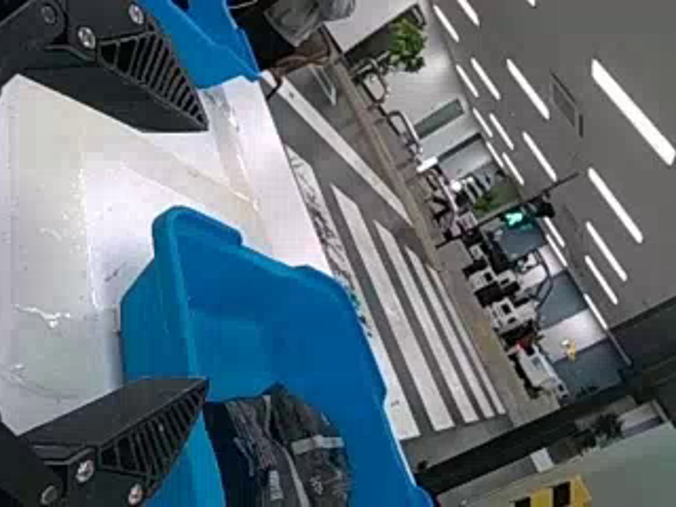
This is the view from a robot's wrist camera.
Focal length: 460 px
Between the surface at (658, 163) and the surface at (451, 189), the object deeper in the scene is the surface at (451, 189).
The range from the camera to the surface at (645, 117) is 3.91 m.
Of the surface at (104, 117) and the surface at (404, 282), the shallower in depth is the surface at (104, 117).
Comparing how far the surface at (423, 81) and the surface at (628, 370) are from the camera, the farther is the surface at (423, 81).
